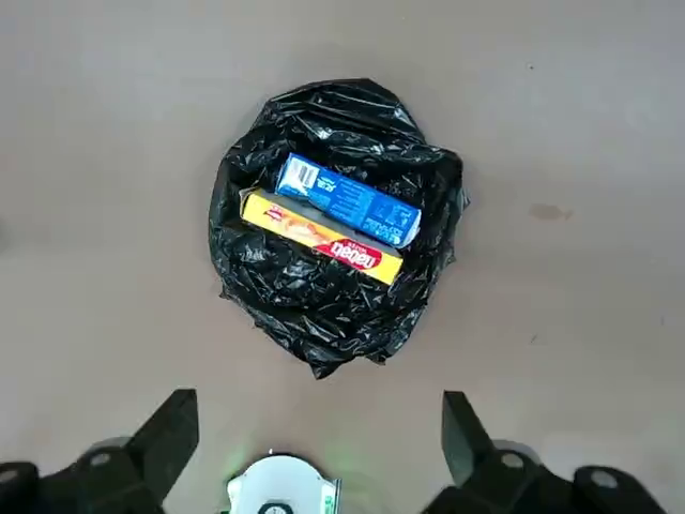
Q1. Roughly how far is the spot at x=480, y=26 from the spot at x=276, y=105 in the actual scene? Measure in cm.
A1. I'd say 26.7 cm.

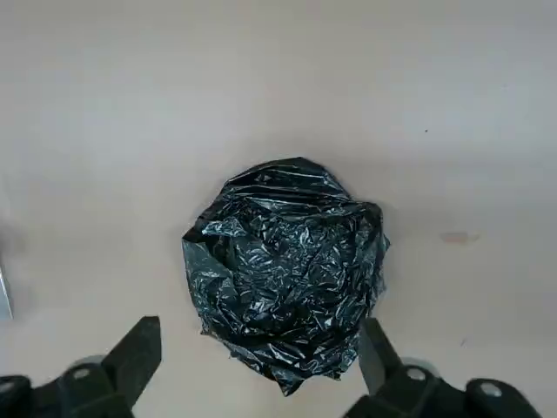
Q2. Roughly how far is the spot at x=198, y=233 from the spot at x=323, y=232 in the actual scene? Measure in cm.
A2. I'd say 20.3 cm.

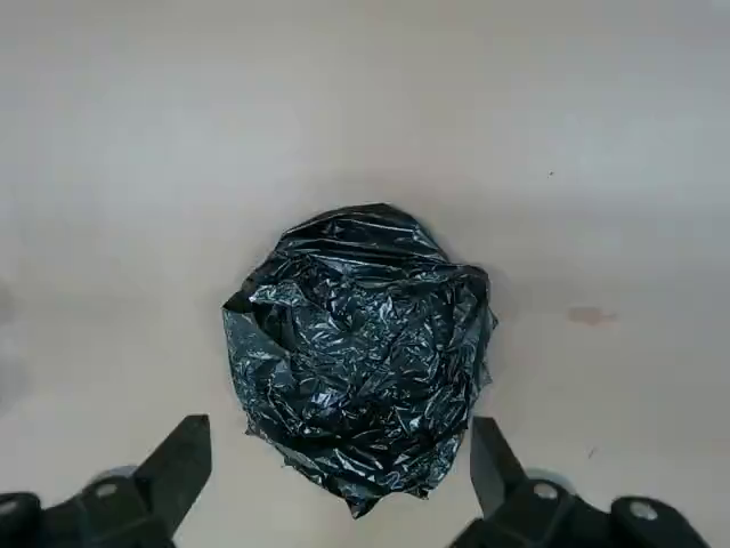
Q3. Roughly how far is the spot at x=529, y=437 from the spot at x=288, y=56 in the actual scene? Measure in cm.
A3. I'd say 58.9 cm.

